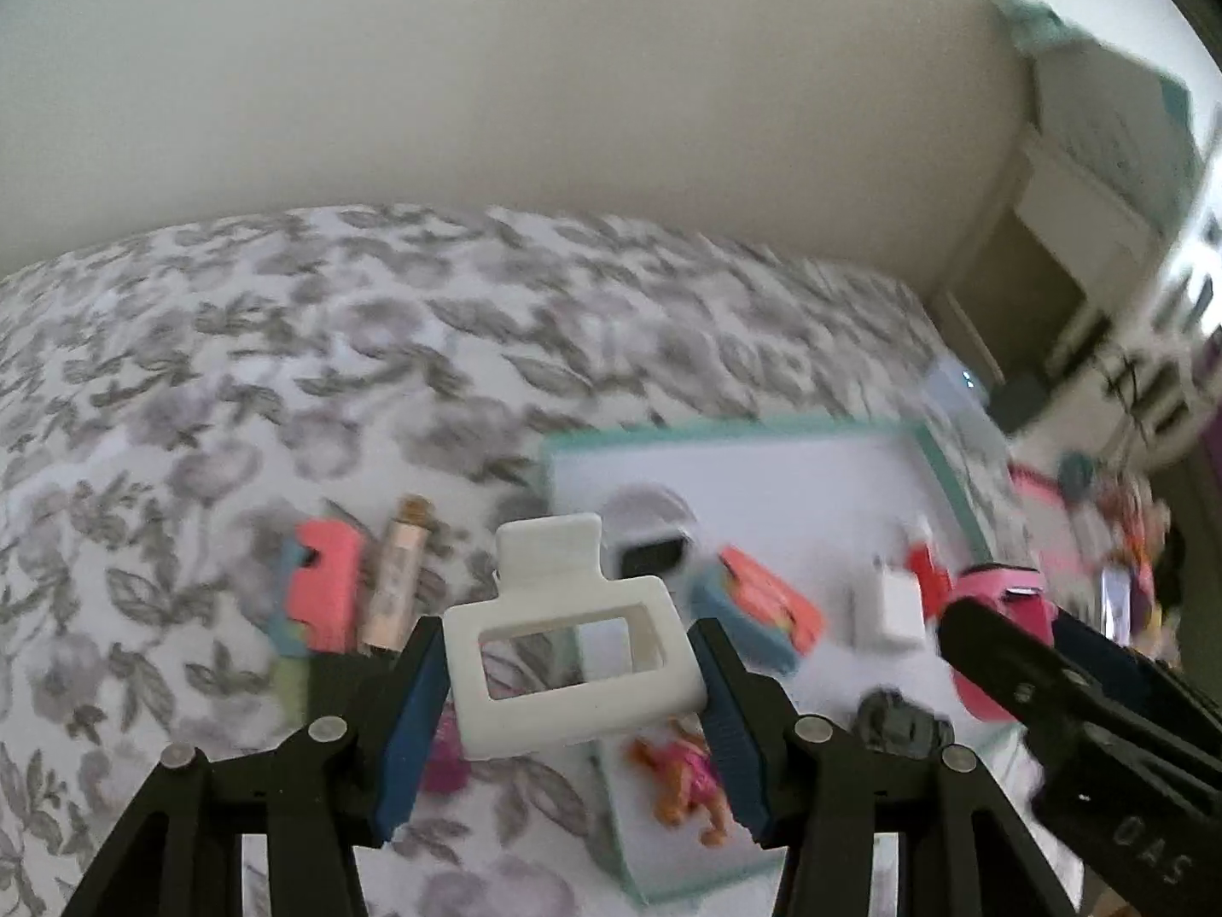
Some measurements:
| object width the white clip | 2.0 inches |
